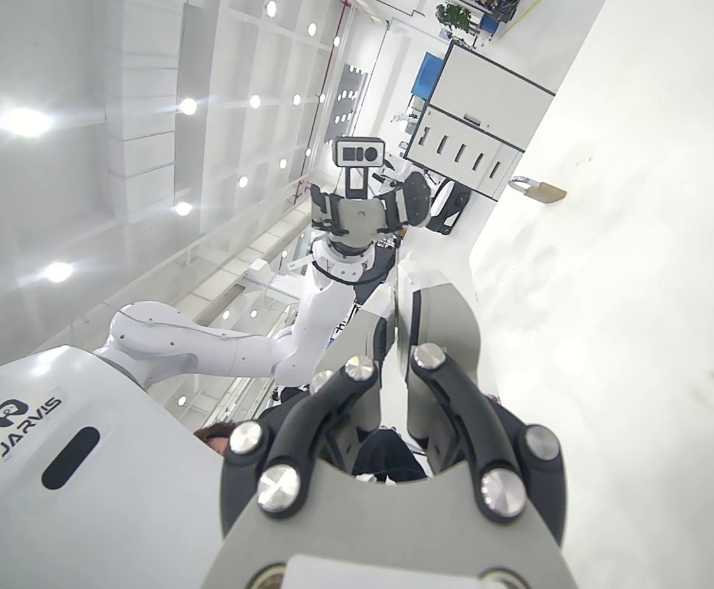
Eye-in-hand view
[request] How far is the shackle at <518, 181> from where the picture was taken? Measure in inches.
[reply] 14in
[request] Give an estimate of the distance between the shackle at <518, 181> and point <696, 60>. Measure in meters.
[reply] 0.19m
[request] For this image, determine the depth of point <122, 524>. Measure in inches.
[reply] 13in
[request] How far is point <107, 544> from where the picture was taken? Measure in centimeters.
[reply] 31cm
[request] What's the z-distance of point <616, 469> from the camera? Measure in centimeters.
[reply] 17cm
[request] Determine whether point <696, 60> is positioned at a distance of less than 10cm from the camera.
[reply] nope
